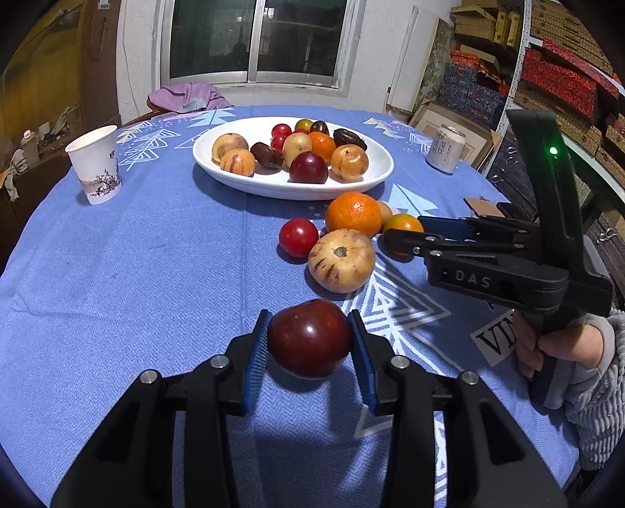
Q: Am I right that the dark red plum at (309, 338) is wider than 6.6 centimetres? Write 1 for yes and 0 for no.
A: 0
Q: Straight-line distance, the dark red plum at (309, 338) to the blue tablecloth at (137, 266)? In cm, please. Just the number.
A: 15.5
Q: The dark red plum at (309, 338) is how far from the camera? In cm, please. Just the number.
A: 9.3
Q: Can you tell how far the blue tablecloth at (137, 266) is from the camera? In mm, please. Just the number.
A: 158
